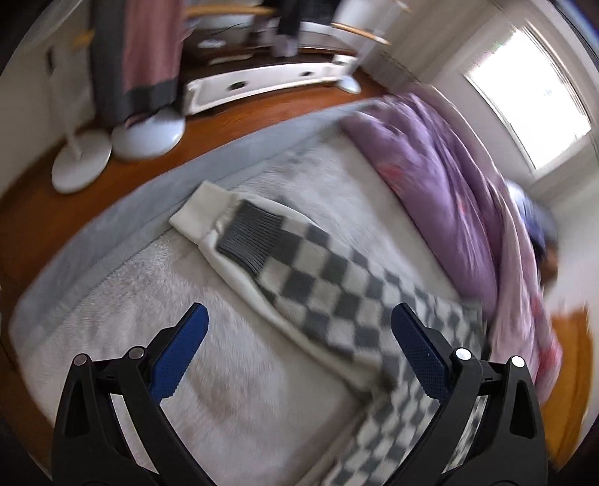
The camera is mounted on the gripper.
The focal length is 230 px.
distance from pixel (388, 414) to pixel (395, 218)? Use m. 0.424 meters
Does the camera see pixel (327, 336) from a shorter distance than pixel (232, 156)? Return a boolean. true
If you measured straight from pixel (335, 420) to pixel (336, 313) with a ruler, what would you get? Use m. 0.186 meters
